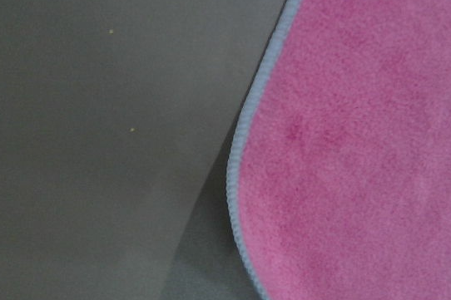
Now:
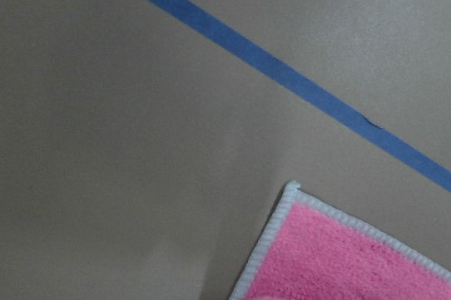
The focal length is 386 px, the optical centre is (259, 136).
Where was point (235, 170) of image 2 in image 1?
out of view
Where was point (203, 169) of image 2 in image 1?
out of view
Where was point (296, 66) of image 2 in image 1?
out of view
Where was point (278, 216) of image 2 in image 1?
out of view
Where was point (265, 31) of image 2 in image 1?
out of view
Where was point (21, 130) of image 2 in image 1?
out of view
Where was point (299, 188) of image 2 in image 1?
out of view
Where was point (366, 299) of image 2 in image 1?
out of view
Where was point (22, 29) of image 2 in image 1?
out of view
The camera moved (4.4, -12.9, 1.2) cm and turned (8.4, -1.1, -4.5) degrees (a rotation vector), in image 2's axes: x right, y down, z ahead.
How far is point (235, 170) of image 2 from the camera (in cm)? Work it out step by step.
In image 1: out of view, so can't triangulate
Depth by eye ≈ 18.5 cm
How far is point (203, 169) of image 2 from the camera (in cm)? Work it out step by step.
In image 1: out of view, so can't triangulate
Depth by eye ≈ 18.0 cm
